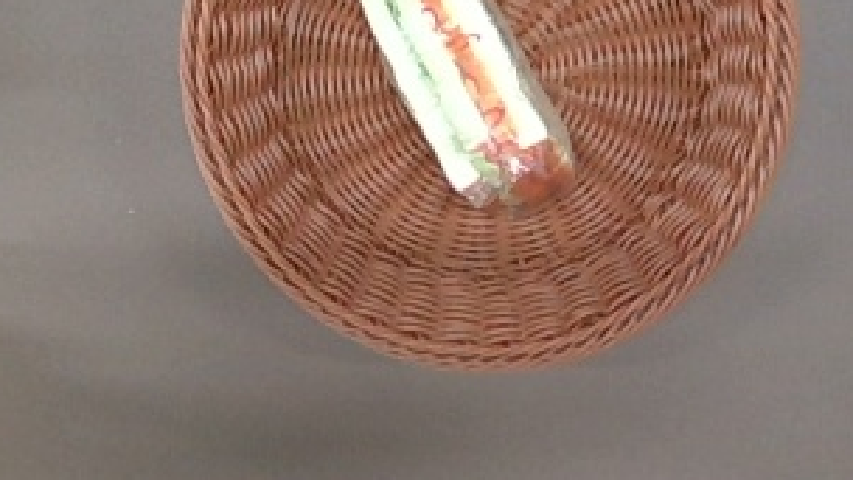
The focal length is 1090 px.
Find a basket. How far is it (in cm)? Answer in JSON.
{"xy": [691, 150], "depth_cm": 55.6}
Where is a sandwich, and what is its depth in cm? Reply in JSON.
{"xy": [458, 60], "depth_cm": 47.3}
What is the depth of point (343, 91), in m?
0.56
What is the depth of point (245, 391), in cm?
63.3
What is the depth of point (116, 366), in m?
0.63
